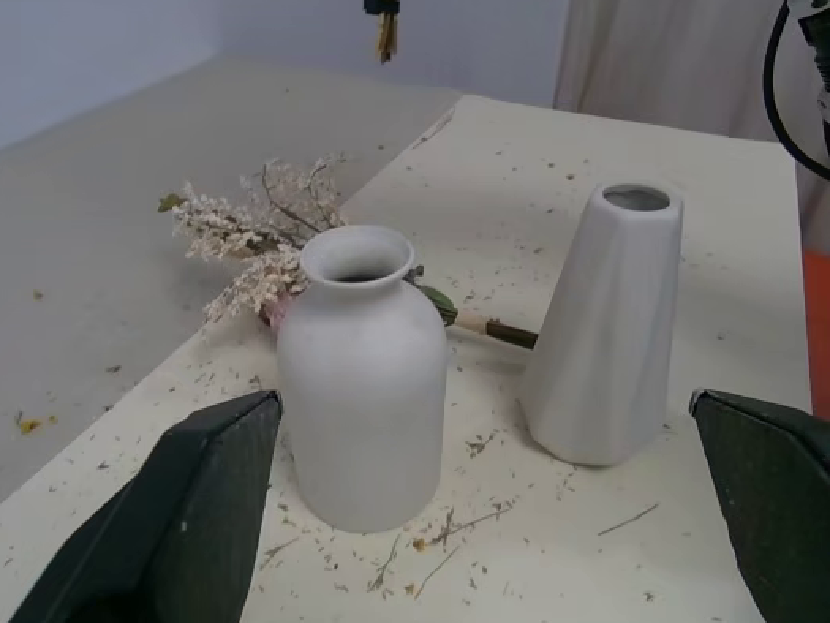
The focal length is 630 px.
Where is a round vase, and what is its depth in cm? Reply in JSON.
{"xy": [364, 337], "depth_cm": 23.4}
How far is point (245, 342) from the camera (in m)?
0.40
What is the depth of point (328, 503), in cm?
28.4
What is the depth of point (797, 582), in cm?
7.6
